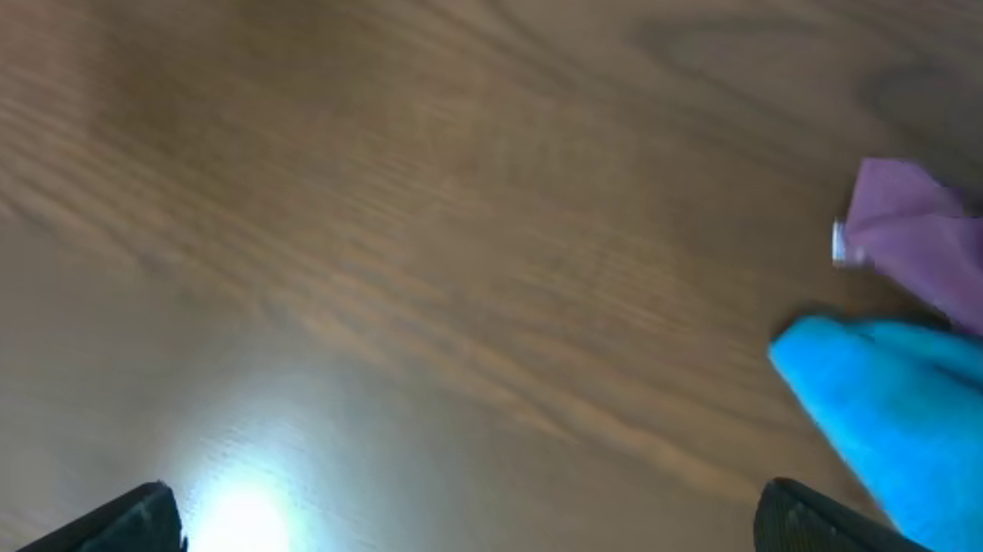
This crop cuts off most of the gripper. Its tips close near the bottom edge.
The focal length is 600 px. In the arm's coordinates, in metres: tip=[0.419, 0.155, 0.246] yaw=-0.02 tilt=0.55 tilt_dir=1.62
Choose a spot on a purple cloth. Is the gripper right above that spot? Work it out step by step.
Purple cloth: pixel (971, 263)
Going straight down, the gripper lands at: (480, 421)
Error right in the picture ≈ 0.257 m
Error up in the picture ≈ 0.085 m
Picture right, in the arm's axes = (cos(yaw), sin(yaw)) = (cos(-0.02), sin(-0.02)) = (1.000, -0.020)
Picture up, in the arm's axes = (-sin(yaw), cos(yaw)) = (0.020, 1.000)
Move = error right · picture right + error up · picture up = 0.257 · (1.000, -0.020) + 0.085 · (0.020, 1.000) = (0.259, 0.080) m
Goal = tip + move = (0.419, 0.155) + (0.259, 0.080) = (0.678, 0.235) m
Distance to move = √(0.259² + 0.080²) = 0.271 m
Lined up (within 0.02 m)? 0.271 ≥ 0.02, so no
